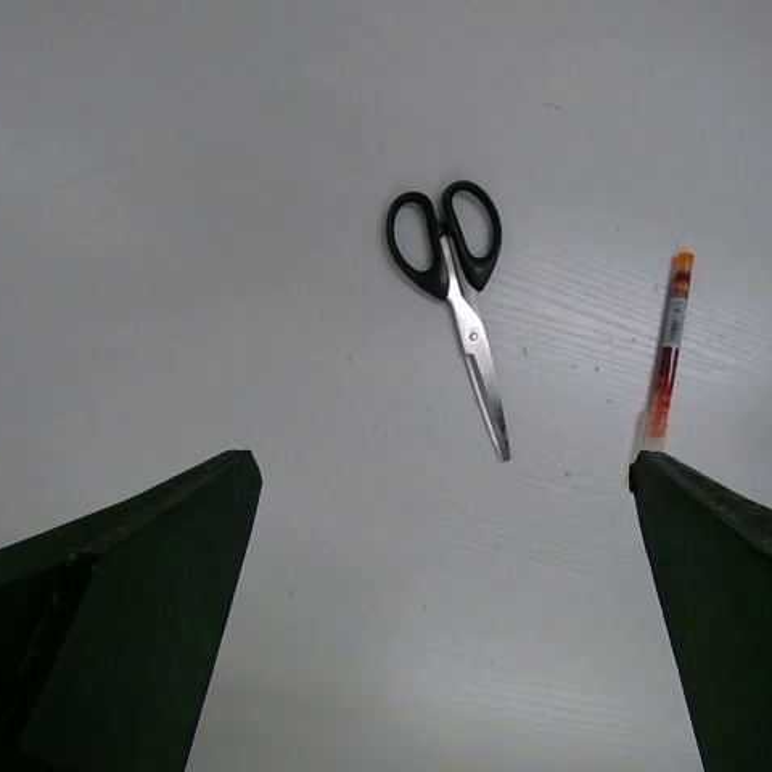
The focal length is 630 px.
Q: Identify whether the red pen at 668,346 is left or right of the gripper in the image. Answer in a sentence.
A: In the photo, the red pen at 668,346 is found to the right of the gripper.
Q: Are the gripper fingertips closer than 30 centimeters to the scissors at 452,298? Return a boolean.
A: True
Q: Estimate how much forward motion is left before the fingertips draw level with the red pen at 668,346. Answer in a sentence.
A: In the pointing direction, the distance still to close between the jaws and the red pen at 668,346 is 17.1 centimeters.
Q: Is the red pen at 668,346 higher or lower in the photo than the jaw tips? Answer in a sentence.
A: The red pen at 668,346 is higher in the photo.
